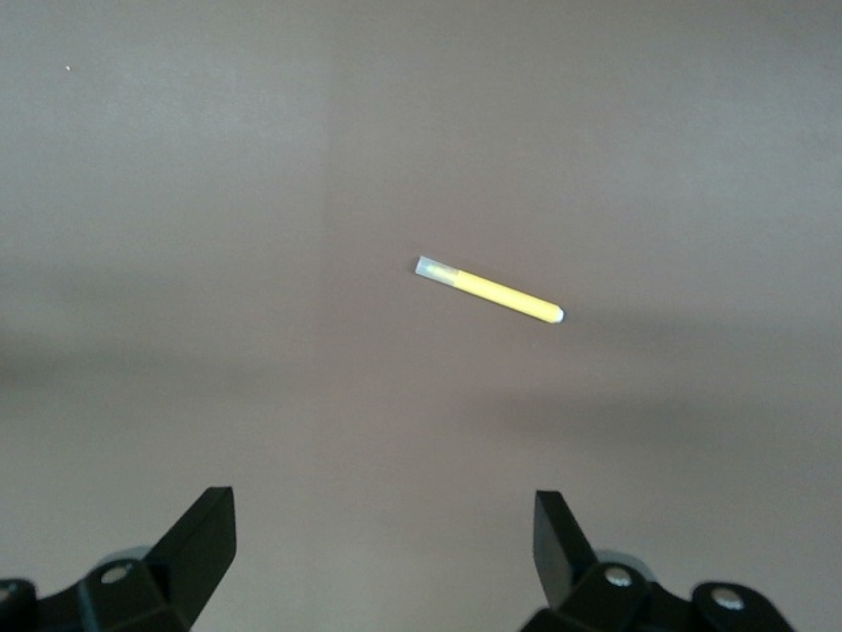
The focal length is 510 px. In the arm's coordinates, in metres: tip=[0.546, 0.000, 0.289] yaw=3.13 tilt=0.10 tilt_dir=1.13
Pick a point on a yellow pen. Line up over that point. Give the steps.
Yellow pen: pixel (466, 282)
Spot straight below the gripper: (422, 317)
Error right in the image ≈ 0.038 m
Error up in the image ≈ 0.031 m
Image right, in the arm's axes = (cos(yaw), sin(yaw)) = (cos(3.13), sin(3.13)) = (-1.000, 0.012)
Image up, in the arm's axes = (-sin(yaw), cos(yaw)) = (-0.012, -1.000)
Move = error right × image right + error up × image up = 0.038 × (-1.000, 0.012) + 0.031 × (-0.012, -1.000) = (-0.038, -0.031) m
New position = tip + move = (0.546, 0.000) + (-0.038, -0.031) = (0.508, -0.031) m
Distance to move = √((-0.038)² + (-0.031)²) = 0.049 m
Already lined up (within 0.02 m)? 0.049 ≥ 0.02, so no
